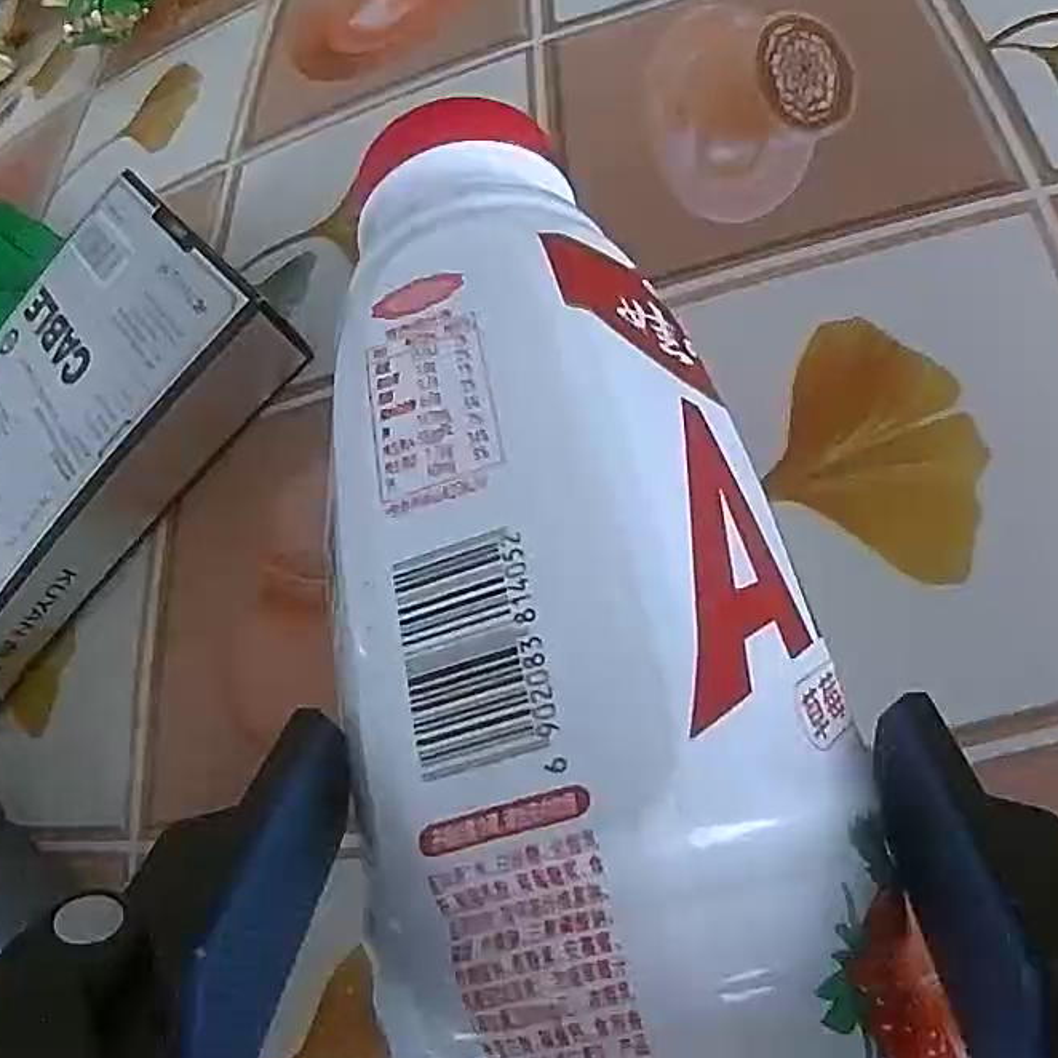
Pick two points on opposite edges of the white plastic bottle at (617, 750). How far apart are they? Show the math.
True size ≈ 5.3 cm
Edges: (361, 818), (843, 691)
Size in the image = √((843 - 361)² + (818 - 691)²) = 498 px
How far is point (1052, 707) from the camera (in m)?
0.132
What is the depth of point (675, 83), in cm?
21.8
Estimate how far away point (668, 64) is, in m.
0.222
